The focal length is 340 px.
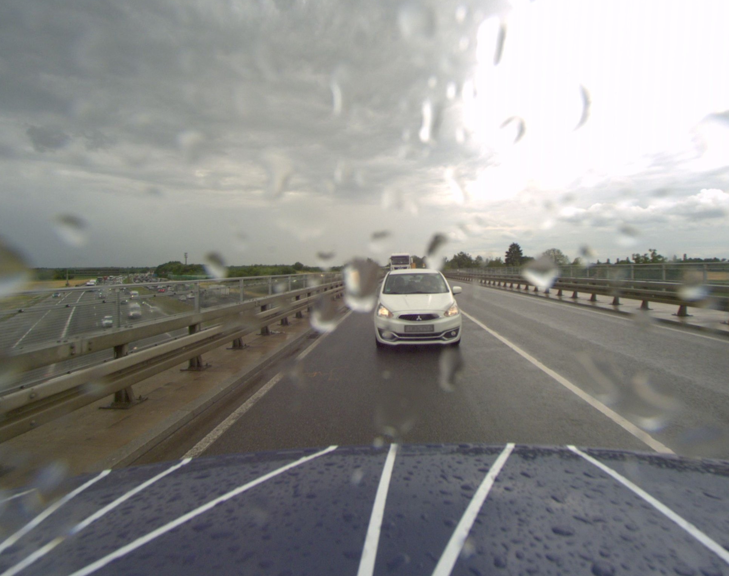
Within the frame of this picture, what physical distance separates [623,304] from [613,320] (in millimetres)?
3626

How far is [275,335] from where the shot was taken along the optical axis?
8.56 metres

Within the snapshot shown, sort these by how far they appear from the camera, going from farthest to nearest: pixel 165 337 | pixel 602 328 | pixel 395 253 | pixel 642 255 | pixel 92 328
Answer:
1. pixel 642 255
2. pixel 395 253
3. pixel 602 328
4. pixel 92 328
5. pixel 165 337

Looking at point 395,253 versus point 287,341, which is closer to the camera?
point 287,341

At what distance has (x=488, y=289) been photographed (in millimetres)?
21949

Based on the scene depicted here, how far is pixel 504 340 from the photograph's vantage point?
7.31 meters

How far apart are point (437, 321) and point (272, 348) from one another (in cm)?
335

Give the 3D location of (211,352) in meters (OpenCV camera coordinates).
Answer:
(-2.21, 0.94, 5.34)

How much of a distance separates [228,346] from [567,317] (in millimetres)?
9185

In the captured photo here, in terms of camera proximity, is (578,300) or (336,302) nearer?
(578,300)

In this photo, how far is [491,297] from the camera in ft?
54.4

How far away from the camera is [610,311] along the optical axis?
33.0ft

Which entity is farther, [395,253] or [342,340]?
[395,253]

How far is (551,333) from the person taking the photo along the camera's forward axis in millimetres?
7764

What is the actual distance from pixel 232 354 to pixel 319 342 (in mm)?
1963

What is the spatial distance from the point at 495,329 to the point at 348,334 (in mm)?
3753

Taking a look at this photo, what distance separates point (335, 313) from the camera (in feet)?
40.7

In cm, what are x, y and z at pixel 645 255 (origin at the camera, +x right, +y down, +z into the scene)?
(4401, -500, 4978)

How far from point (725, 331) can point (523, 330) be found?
408cm

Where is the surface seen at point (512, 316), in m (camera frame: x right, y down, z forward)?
(4.65, 0.89, 10.38)

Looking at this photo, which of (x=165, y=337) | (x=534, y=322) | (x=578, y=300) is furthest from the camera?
(x=578, y=300)

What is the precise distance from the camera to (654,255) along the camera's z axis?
49513mm

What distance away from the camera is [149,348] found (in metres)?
4.36
